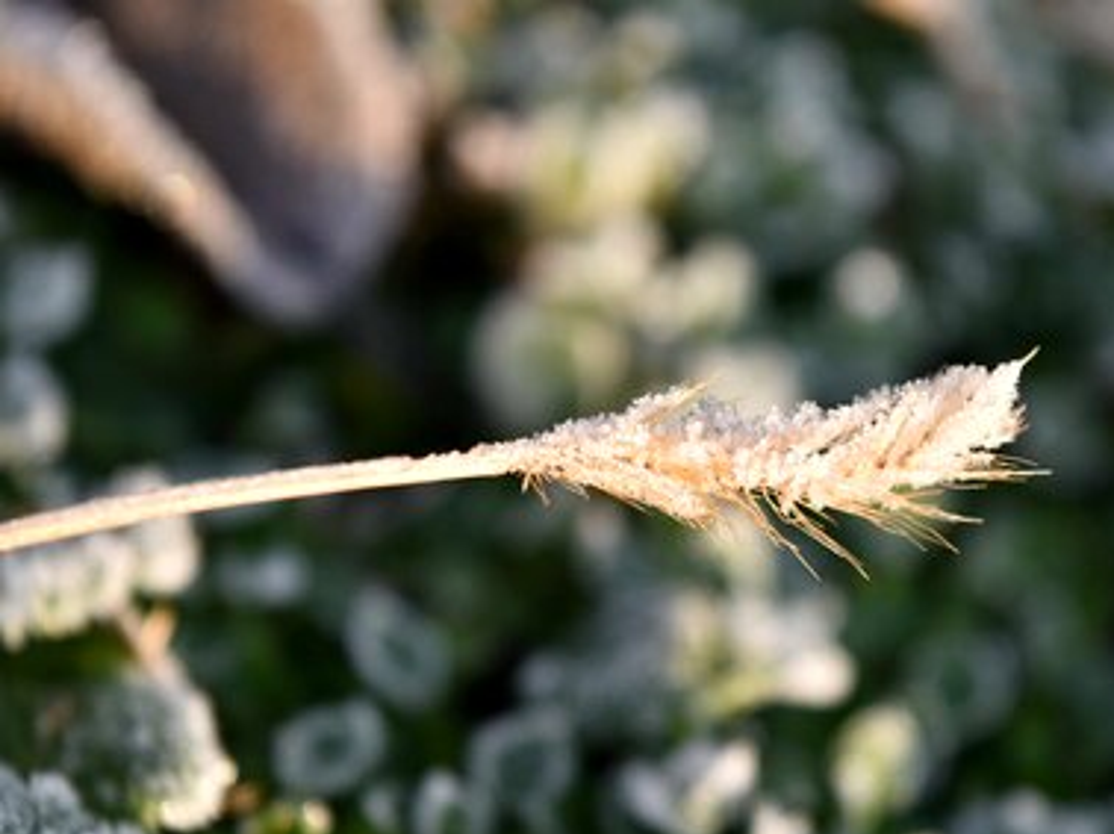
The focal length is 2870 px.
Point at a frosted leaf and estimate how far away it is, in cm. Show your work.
Location: (145, 750)
Endpoints: (72, 705), (222, 797)
Apparent span = √((222 - 72)² + (797 - 705)²) = 176 px
Real span ≈ 1.8 cm
Depth = focal length · real span / apparent span = 2870 · 1.8 / 176 = 29.4 cm
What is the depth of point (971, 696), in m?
0.351
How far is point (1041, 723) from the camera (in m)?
0.354
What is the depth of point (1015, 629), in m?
0.368
